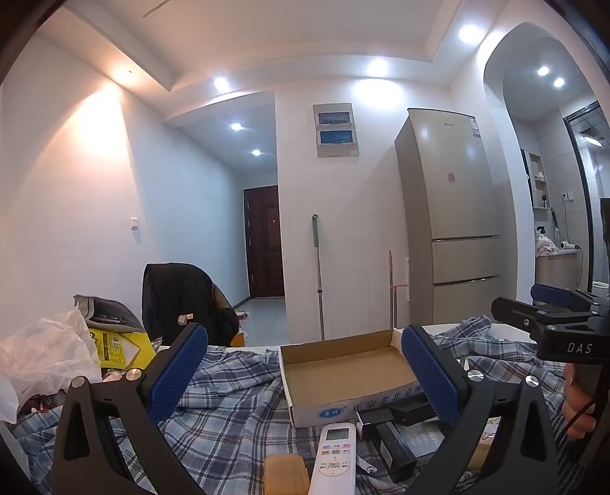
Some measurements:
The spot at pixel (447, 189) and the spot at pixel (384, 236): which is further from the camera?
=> The spot at pixel (384, 236)
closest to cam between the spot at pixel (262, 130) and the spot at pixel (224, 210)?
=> The spot at pixel (262, 130)
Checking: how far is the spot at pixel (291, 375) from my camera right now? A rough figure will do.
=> 0.4 meters
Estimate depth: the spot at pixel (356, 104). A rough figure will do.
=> 1.6 meters
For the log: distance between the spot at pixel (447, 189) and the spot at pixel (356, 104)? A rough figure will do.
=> 1.1 meters
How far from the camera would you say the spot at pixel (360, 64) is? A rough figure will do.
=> 1.4 meters
